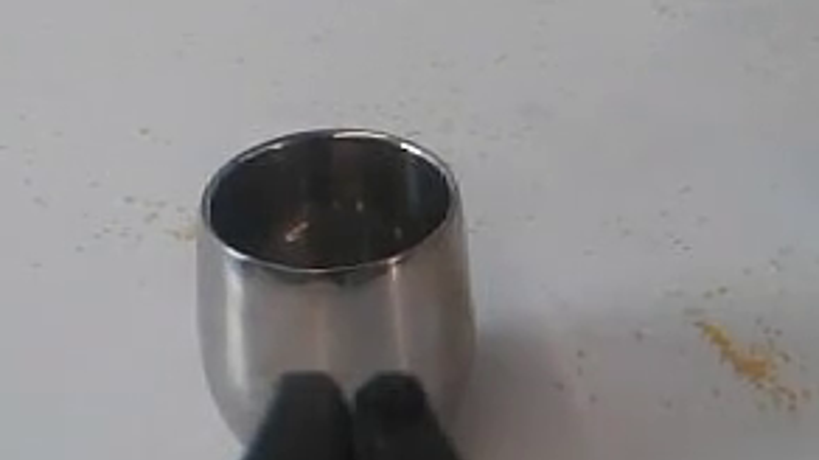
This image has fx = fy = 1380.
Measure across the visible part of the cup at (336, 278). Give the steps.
True size: about 6.8 cm
Endpoints: (197, 294), (467, 263)
Size in pixels = sqrt((467 - 197)^2 + (294 - 263)^2) = 272 px
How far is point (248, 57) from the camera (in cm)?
59.1
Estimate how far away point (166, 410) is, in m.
0.396
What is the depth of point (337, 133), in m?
0.383
